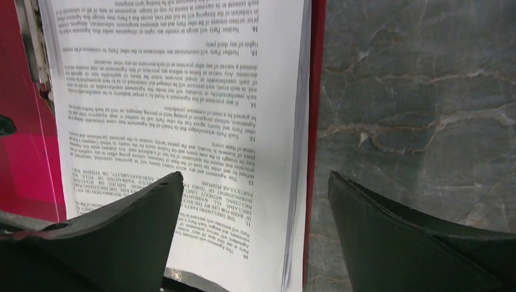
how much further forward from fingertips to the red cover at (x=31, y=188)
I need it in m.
0.057 m
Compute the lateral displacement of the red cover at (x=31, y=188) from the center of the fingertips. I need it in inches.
9.2 in left
